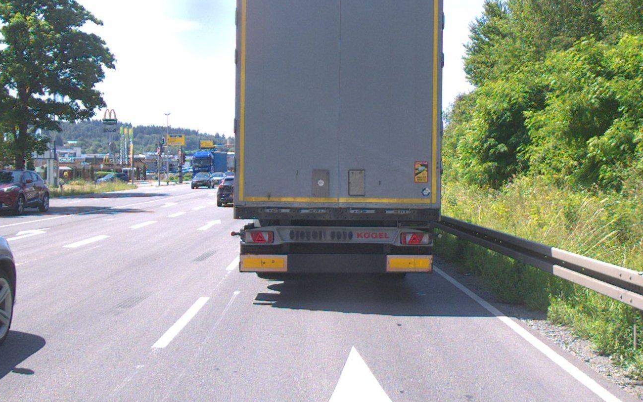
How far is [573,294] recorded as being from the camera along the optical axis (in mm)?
9091

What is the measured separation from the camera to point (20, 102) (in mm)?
55933

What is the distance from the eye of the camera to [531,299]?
9888 millimetres

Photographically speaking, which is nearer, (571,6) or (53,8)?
(571,6)

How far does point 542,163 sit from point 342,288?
15203 millimetres

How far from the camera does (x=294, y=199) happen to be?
9.65m

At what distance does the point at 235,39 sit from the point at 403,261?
3.27m

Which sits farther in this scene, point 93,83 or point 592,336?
point 93,83

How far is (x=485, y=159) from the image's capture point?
2989cm

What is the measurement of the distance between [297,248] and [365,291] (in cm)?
108

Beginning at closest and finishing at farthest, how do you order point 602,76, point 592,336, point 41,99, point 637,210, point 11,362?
point 11,362
point 592,336
point 637,210
point 602,76
point 41,99

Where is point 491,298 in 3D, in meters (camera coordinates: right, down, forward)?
(2.27, 1.23, 10.60)

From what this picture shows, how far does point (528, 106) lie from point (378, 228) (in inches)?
774

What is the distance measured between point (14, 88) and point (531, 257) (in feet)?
166

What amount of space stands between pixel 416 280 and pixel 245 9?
4868 millimetres

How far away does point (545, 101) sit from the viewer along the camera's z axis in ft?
85.1

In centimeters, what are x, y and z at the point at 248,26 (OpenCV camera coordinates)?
(-89, -202, 970)

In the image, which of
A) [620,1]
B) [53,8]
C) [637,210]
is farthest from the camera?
[53,8]

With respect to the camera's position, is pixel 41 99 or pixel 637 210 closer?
pixel 637 210

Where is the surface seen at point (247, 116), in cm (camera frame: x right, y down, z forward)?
(-90, -97, 972)

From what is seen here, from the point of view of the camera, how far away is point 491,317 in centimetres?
916

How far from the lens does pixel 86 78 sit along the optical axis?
5446 centimetres

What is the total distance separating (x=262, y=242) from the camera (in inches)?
385
